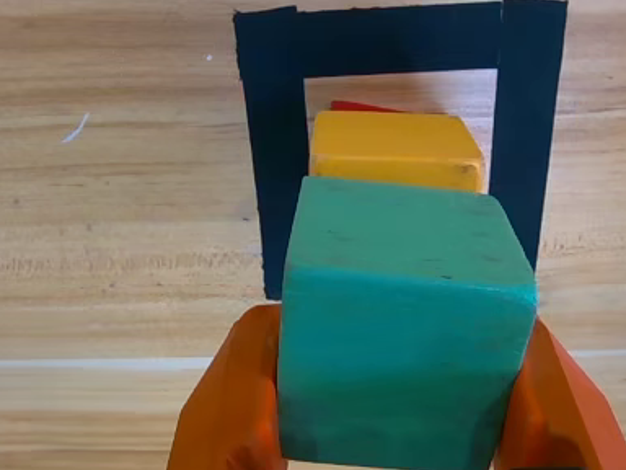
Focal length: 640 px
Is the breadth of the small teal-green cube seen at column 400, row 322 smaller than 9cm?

Yes.

